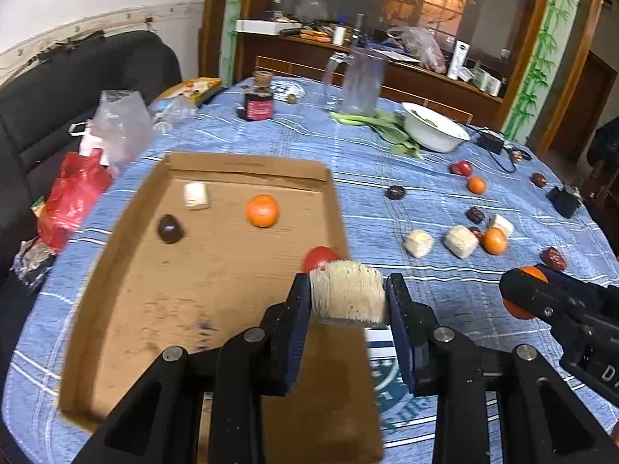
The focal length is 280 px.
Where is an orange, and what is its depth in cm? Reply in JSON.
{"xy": [260, 211], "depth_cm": 26.0}
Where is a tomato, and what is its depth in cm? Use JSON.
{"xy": [319, 256], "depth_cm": 23.3}
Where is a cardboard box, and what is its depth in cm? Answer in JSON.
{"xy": [197, 290], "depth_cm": 19.8}
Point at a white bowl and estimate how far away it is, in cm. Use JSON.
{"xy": [437, 133], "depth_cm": 47.8}
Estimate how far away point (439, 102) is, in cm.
101.2
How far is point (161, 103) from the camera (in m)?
0.809
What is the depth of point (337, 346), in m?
0.195
